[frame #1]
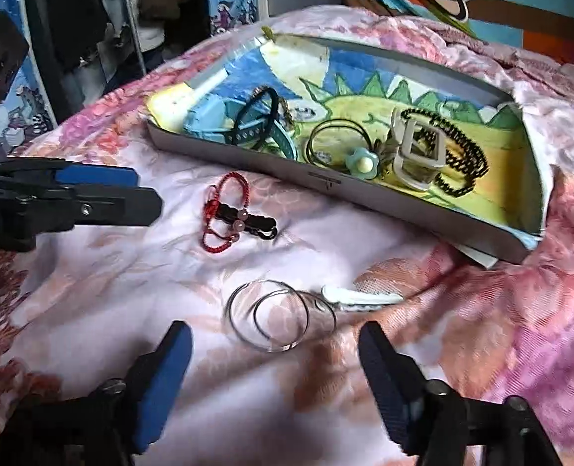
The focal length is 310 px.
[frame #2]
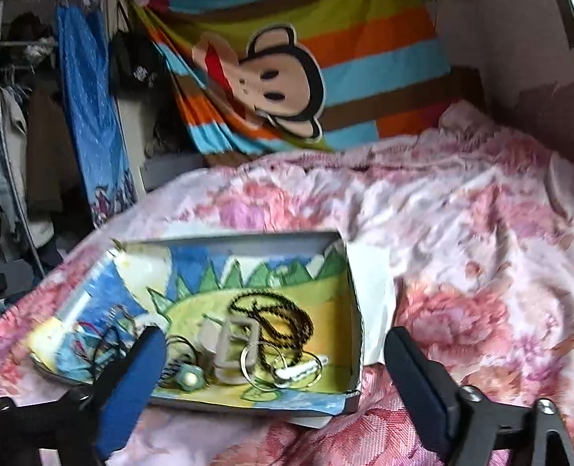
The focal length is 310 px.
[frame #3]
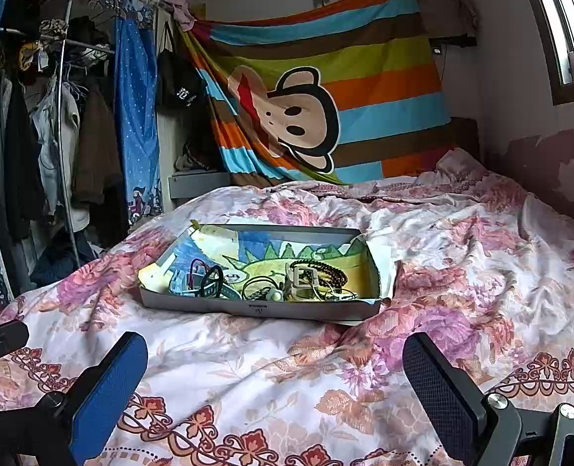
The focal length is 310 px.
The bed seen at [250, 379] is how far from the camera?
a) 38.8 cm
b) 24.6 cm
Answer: b
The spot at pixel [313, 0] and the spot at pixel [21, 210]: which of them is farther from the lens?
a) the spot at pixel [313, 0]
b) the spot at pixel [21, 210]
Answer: a
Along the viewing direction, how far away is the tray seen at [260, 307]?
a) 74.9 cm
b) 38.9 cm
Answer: b
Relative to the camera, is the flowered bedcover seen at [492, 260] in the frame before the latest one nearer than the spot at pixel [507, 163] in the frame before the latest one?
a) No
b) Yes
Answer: b
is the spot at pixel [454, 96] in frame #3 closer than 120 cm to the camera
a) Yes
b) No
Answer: b
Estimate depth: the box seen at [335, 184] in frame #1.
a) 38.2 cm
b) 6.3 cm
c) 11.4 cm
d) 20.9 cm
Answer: d
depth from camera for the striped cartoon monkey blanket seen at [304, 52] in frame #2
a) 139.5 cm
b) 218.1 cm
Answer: a
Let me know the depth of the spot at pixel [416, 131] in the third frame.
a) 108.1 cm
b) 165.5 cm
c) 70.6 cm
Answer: b
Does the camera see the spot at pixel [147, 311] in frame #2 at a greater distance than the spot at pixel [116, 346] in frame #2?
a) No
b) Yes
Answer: b
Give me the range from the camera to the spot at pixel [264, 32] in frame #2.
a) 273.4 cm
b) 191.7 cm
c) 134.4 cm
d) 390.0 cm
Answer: c
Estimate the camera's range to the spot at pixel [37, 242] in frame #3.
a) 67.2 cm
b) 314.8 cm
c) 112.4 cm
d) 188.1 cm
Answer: c
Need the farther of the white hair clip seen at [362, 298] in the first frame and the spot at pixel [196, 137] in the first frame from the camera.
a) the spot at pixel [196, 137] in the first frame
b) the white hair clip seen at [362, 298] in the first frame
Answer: a
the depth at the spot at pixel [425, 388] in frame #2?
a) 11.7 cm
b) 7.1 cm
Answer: b
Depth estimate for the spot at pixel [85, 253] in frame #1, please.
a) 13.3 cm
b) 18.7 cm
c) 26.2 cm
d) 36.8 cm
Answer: b
